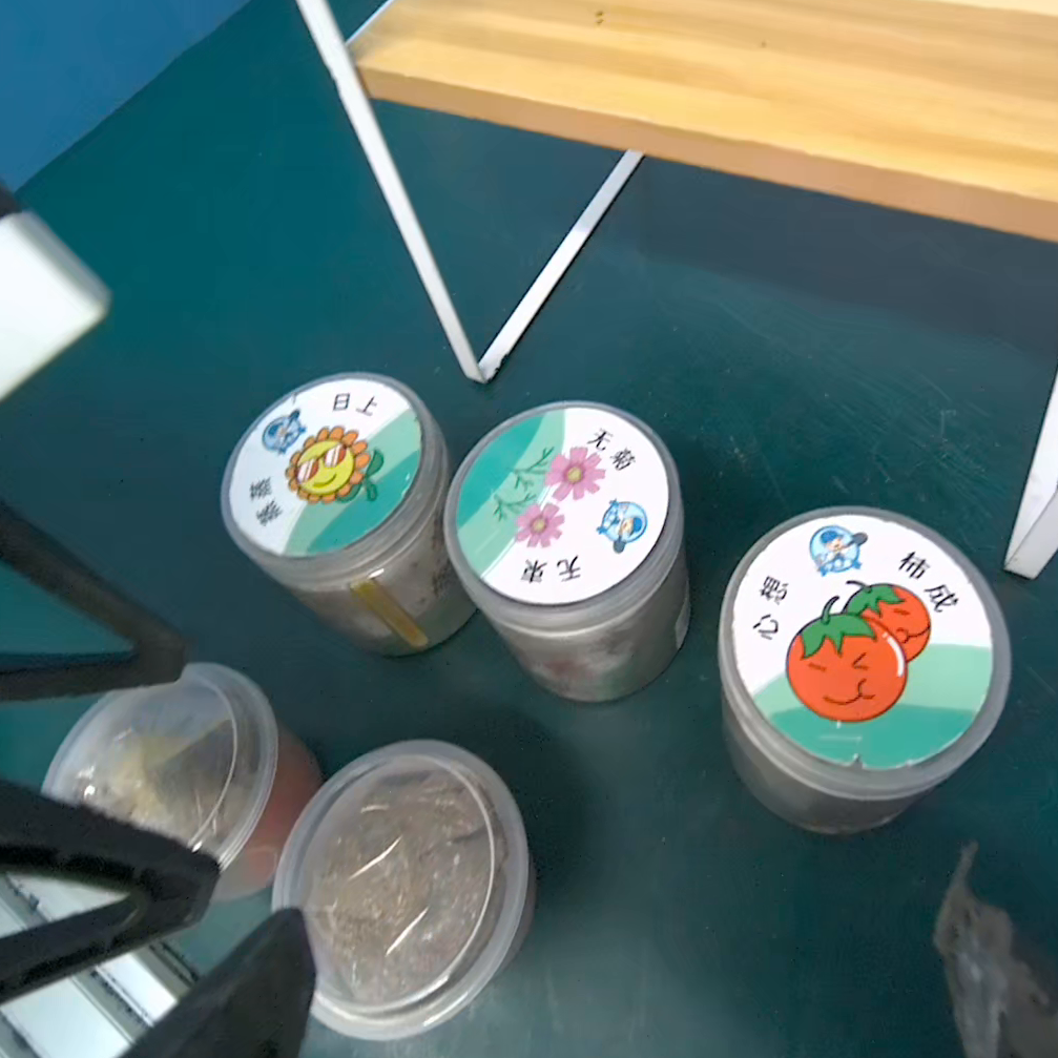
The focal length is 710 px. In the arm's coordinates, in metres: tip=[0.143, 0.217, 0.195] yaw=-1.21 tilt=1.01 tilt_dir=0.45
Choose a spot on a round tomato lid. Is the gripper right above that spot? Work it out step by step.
Round tomato lid: pixel (867, 652)
Where the gripper would land: (691, 998)
Offset right in the image ≈ 0.062 m
Offset up in the image ≈ 0.085 m
Image right, in the arm's axes = (cos(yaw), sin(yaw)) = (cos(-1.21), sin(-1.21)) = (0.353, -0.936)
Image up, in the arm's axes = (-sin(yaw), cos(yaw)) = (0.936, 0.353)
Move = offset right · image right + offset up · image up = 0.062 · (0.353, -0.936) + 0.085 · (0.936, 0.353) = (0.101, -0.028) m
New position = tip + move = (0.143, 0.217) + (0.101, -0.028) = (0.244, 0.189) m
Distance to move = √(0.101² + (-0.028)²) = 0.105 m
Lined up (within 0.02 m)? 0.105 ≥ 0.02, so no
